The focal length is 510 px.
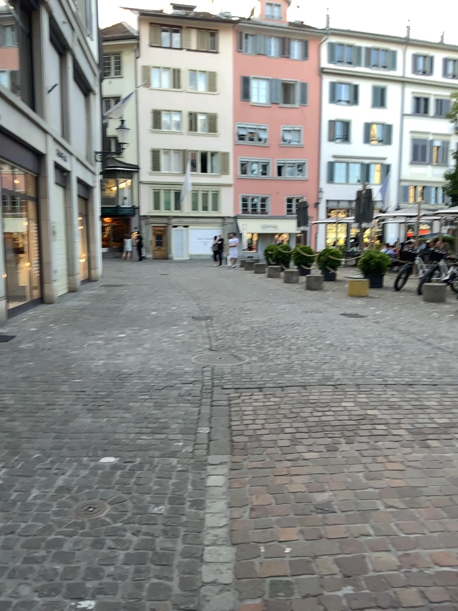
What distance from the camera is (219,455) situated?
320 cm

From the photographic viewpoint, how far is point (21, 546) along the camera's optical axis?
7.26ft

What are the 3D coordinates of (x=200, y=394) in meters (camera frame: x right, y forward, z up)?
(-0.25, 4.55, -0.85)

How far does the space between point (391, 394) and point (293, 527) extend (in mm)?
2273

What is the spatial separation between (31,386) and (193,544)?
285 centimetres

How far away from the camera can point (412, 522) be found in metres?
2.35

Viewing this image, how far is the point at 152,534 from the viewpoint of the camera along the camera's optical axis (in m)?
2.32

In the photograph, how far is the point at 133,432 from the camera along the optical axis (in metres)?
3.58

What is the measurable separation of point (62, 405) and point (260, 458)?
5.95ft

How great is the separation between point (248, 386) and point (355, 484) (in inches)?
81.8

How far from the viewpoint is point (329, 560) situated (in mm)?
2104

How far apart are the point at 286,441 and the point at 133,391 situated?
1709 mm

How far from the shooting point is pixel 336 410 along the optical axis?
397 centimetres

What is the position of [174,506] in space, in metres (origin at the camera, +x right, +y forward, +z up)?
(-0.27, 2.58, -1.06)

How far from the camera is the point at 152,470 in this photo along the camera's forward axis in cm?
298

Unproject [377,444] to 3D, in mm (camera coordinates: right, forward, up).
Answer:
(960, 3264, -935)

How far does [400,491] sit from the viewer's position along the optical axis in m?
2.63
